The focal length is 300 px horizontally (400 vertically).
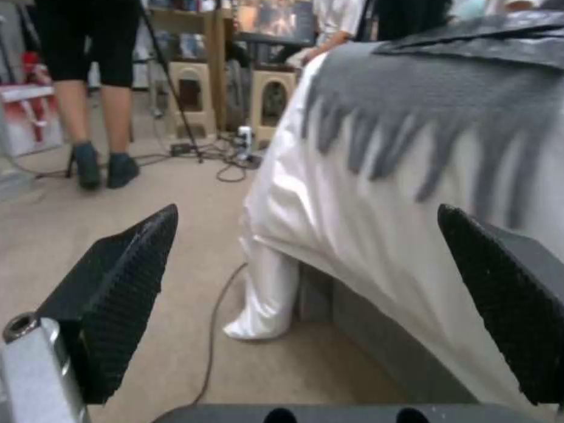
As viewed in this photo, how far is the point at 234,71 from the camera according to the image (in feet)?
7.88

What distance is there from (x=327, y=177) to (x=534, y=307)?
441 millimetres

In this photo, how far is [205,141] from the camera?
7.010 feet

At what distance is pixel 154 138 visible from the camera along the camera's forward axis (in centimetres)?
207.1

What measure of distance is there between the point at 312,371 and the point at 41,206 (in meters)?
1.20

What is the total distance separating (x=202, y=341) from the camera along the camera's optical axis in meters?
0.71

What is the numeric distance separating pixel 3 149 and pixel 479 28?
1.93 metres

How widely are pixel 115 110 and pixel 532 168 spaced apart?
4.956 ft

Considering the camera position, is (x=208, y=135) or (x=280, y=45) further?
(x=208, y=135)

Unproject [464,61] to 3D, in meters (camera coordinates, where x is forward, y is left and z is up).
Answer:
(0.327, -0.202, 0.125)

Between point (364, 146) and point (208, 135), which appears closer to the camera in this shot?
point (364, 146)

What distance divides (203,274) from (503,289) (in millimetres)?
892

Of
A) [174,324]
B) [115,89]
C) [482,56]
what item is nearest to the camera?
[482,56]

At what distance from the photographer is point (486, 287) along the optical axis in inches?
3.72

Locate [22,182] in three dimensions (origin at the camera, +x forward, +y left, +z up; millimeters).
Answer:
(1291, 1136, 96)

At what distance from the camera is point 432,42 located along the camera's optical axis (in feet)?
1.21

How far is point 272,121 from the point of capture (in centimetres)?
188.7

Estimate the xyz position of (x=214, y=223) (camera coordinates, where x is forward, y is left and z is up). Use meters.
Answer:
(1.180, 0.266, -0.035)

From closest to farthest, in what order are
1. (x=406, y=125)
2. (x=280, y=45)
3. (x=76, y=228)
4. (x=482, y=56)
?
(x=482, y=56) < (x=406, y=125) < (x=76, y=228) < (x=280, y=45)

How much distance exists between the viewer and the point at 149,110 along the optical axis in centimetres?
270.2

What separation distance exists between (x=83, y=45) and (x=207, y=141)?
929 mm

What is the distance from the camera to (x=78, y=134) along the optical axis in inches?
52.44

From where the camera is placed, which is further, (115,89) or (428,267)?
(115,89)
